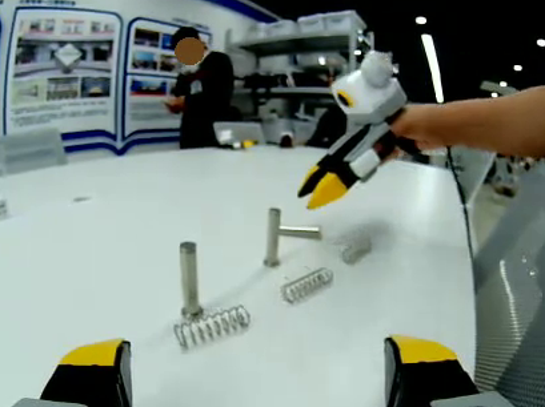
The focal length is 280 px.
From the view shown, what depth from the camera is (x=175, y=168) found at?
0.806 m

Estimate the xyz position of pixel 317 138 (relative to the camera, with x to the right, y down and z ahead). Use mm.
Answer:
(410, -579, 2469)

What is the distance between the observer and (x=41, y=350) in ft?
0.402

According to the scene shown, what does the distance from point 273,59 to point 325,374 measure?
3.443 meters

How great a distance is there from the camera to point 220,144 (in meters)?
1.408

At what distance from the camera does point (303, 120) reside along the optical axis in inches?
99.31

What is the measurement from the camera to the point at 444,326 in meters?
0.191

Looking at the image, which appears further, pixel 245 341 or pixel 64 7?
pixel 64 7

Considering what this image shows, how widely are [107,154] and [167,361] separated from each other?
2360 mm

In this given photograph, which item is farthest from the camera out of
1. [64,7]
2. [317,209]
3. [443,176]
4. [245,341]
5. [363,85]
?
[64,7]

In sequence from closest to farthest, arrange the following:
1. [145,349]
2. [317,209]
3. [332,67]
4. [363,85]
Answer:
[145,349]
[363,85]
[317,209]
[332,67]

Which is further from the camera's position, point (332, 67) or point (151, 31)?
point (332, 67)

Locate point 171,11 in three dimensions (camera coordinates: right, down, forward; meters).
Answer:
(-0.906, -1.819, 2.069)

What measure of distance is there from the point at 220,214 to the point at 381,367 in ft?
1.067

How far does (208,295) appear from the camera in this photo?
22.3 cm

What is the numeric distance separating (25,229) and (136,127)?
2.192 meters

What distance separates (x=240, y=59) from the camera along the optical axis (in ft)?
9.487

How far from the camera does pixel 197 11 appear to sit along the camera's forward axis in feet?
7.546

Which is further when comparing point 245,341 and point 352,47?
point 352,47

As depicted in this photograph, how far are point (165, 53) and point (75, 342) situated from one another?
104.90 inches

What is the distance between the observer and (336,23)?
2.036 m

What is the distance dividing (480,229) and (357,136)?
265.9 centimetres

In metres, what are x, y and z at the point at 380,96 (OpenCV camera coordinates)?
(0.125, -0.123, 0.291)
